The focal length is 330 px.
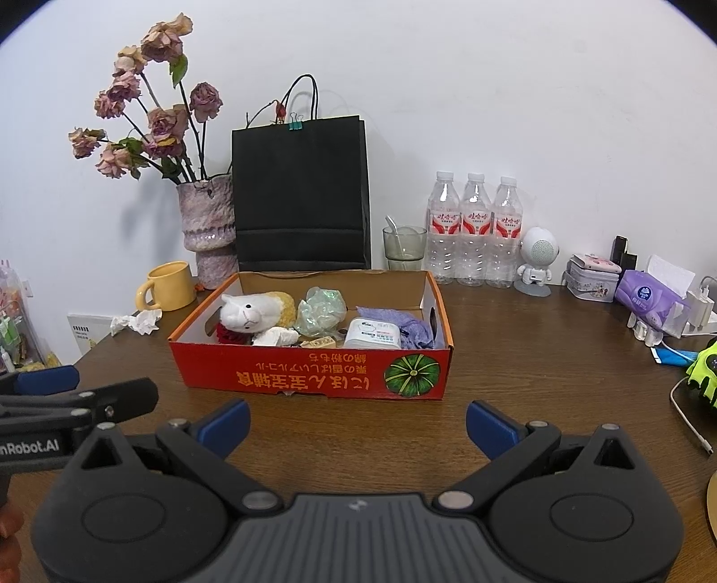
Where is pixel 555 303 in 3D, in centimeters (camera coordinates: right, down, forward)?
(38.6, -3.8, 57.4)

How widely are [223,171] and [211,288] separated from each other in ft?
0.89

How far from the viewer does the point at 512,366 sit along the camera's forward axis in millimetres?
411

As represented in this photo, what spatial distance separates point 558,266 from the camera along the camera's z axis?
0.64m

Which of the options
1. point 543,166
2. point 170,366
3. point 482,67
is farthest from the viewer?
point 543,166

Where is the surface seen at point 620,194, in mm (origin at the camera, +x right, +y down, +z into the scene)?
(582, -285, 529)

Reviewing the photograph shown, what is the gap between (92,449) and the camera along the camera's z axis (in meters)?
0.06

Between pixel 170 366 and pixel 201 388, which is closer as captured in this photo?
pixel 201 388

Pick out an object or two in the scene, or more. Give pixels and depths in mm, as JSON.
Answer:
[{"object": "purple cloth", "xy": [414, 329], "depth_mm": 457}, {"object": "white plush sheep", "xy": [251, 314], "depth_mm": 400}, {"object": "red cardboard box", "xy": [313, 372], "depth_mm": 353}, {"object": "white pack", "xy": [374, 334], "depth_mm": 377}, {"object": "crumpled green wrap", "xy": [320, 309], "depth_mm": 462}, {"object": "crumpled white tissue", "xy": [139, 322], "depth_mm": 528}]

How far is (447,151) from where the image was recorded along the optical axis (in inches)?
22.71

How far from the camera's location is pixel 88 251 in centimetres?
81.7

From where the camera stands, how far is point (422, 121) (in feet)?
1.82

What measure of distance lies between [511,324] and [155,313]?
2.122 ft

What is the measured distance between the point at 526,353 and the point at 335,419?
288mm

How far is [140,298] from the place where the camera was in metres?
0.53

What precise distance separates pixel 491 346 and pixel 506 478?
0.43m

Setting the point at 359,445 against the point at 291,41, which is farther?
the point at 291,41

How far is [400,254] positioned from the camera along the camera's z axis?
0.62 m
